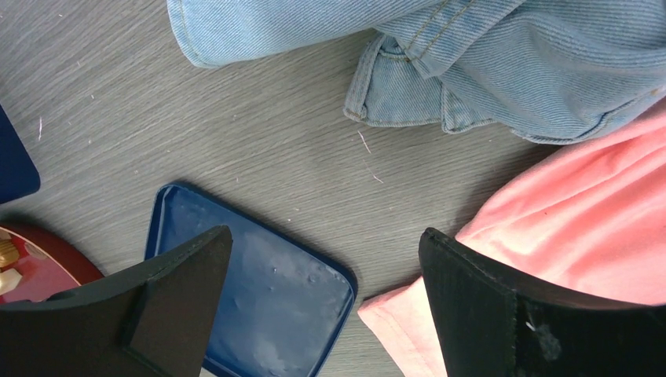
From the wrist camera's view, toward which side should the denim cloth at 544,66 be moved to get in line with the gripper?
left
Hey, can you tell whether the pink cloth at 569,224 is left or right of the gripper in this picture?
right
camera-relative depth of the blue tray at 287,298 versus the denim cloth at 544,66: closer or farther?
farther
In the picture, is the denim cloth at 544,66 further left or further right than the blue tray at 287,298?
right
